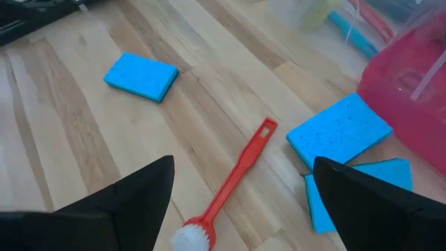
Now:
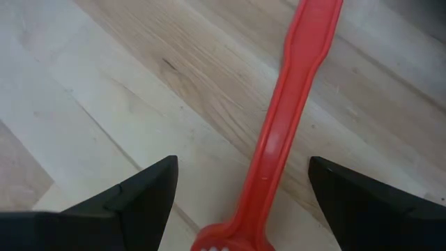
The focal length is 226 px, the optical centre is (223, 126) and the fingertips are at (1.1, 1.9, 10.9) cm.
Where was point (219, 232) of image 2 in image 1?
[195, 218]
